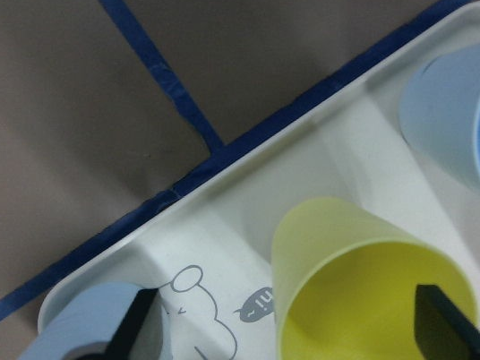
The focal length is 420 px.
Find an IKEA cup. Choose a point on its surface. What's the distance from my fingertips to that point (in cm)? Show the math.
Where the fingertips would meet: pixel (285, 295), depth: about 16.0 cm
IKEA cup: pixel (349, 270), depth: about 22.5 cm
Forward = object depth - fingertip depth = 22.5 - 16.0 = 6.5 cm
Right of the fingertips: about 4.0 cm
Down from the fingertips: about 1.0 cm
Distance = sqrt(forward^2 + right^2 + down^2) = sqrt(6.5^2 + 4.0^2 + 1.0^2) = 7.7 cm
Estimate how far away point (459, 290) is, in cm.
16.0
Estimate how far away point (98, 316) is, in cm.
18.2
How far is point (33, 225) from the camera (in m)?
0.214
